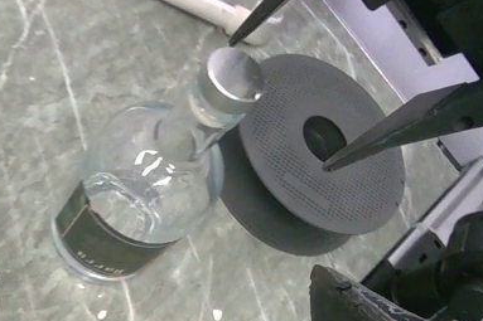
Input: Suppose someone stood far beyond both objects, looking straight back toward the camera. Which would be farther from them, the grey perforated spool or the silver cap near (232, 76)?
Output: the silver cap
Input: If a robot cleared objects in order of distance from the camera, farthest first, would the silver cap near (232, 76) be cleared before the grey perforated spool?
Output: no
